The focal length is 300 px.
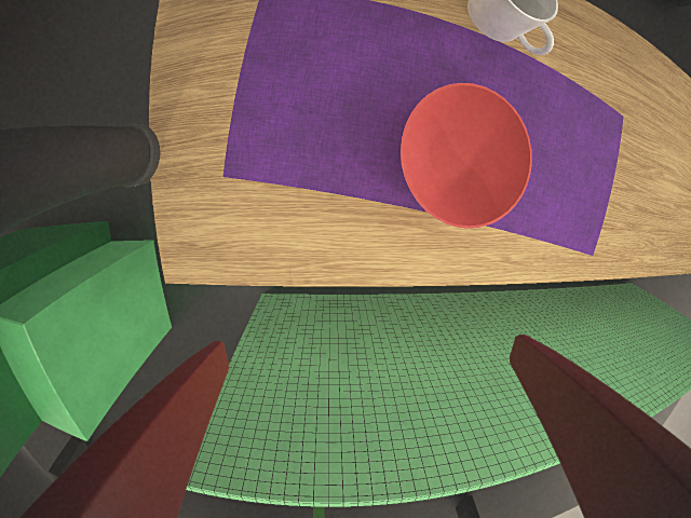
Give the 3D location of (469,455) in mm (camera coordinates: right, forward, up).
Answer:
(234, 456, -374)

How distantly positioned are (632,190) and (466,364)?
0.581 meters

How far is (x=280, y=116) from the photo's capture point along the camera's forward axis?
340mm

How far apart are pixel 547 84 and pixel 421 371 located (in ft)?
2.210

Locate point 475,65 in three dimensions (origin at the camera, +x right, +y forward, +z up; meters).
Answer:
(0.174, 0.321, 0.259)

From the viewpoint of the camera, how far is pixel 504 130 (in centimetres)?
32.1

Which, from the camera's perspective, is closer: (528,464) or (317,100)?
(317,100)

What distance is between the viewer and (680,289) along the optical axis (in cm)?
126.2

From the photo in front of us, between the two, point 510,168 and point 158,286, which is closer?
point 510,168

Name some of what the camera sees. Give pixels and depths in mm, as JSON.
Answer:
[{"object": "mug", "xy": [513, 22], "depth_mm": 243}, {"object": "bowl", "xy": [465, 155], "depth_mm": 359}]

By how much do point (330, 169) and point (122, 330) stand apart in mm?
920

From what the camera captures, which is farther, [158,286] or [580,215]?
[158,286]

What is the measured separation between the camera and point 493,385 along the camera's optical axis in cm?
63.8

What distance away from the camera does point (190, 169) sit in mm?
356

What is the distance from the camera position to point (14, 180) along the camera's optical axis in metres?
0.110

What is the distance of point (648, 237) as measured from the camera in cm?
41.4

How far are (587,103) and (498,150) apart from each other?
22.2 centimetres

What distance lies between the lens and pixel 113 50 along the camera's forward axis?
0.751m
